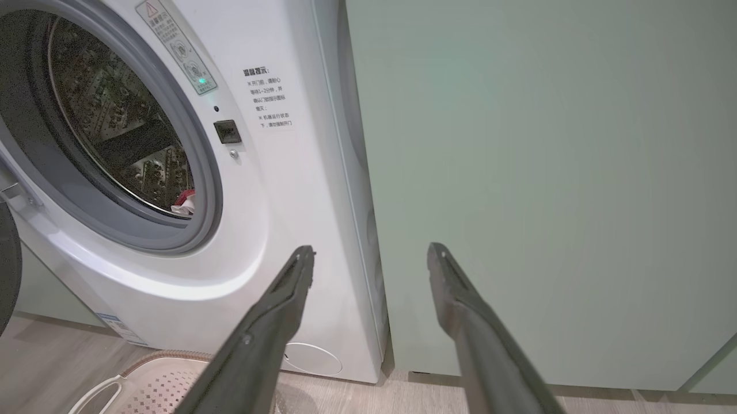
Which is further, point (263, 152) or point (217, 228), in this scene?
point (217, 228)

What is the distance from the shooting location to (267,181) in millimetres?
276

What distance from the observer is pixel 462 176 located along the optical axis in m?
0.240

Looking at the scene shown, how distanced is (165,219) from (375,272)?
0.376 meters

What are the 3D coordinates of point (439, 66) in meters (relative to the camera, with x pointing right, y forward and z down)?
(0.051, 0.195, -0.102)

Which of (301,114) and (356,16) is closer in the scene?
(356,16)

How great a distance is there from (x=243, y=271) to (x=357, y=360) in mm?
235

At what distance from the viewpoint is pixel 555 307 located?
314 millimetres

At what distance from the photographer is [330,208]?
0.283m

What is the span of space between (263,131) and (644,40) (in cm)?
28.1

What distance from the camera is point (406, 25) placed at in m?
0.184

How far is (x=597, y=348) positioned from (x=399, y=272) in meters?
0.276

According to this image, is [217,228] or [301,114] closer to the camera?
[301,114]

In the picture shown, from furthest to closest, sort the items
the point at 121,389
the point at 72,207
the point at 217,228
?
the point at 121,389
the point at 72,207
the point at 217,228

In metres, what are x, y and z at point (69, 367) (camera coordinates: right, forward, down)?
(-0.739, 0.644, 0.387)

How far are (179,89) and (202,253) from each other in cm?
23.7

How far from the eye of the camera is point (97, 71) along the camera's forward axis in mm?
495

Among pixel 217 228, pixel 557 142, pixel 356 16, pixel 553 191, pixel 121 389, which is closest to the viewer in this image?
pixel 356 16

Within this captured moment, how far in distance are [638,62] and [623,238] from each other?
0.510ft

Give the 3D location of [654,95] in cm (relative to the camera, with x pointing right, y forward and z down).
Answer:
(19.7, 18.1, -8.0)

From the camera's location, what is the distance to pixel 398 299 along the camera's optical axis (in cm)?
35.1

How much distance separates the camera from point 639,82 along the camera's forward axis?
0.585 feet

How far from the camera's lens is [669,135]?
19.4cm
